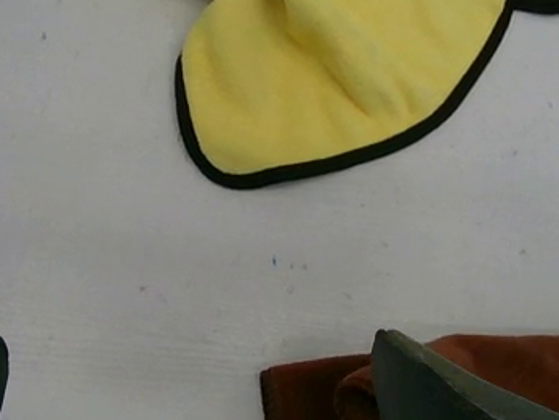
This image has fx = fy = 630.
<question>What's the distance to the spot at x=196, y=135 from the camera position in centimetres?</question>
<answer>37.3</answer>
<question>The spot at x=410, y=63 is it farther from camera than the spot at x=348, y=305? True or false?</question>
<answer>True.</answer>
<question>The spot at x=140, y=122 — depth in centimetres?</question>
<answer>37.5</answer>
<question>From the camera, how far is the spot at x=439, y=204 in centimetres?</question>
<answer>39.9</answer>
